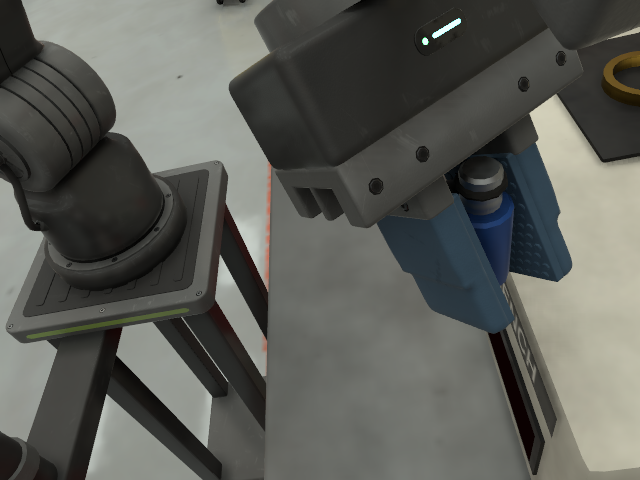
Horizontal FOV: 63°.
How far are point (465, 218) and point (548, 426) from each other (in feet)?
0.392

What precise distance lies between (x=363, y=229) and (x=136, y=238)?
0.200m

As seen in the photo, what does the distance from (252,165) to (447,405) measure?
5.922 feet

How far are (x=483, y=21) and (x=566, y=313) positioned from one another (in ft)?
0.468

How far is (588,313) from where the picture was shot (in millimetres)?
234

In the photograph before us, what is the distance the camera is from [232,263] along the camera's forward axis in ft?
2.075

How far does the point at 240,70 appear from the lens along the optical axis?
2614 mm

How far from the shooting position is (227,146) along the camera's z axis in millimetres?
2191

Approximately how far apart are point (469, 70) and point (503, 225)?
0.053 meters

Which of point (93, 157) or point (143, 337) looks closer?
point (93, 157)

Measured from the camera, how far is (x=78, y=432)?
403mm

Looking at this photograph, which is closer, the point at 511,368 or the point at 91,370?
the point at 511,368

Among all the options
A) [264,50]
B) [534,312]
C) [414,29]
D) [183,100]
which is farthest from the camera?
[264,50]

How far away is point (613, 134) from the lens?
0.985 feet

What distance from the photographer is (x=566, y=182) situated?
289 millimetres

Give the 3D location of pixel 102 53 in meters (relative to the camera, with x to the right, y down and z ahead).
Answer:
(-1.300, -1.115, 3.122)

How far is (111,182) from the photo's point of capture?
0.441 meters

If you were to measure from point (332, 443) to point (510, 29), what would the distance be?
273 millimetres

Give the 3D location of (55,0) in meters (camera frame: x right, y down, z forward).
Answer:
(-2.021, -1.830, 3.990)

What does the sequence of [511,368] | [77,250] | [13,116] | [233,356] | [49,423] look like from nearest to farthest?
[511,368], [13,116], [49,423], [77,250], [233,356]

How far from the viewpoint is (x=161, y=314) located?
17.65 inches

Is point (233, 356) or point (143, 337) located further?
point (143, 337)

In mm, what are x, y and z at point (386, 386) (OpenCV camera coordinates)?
(46, 101, 360)
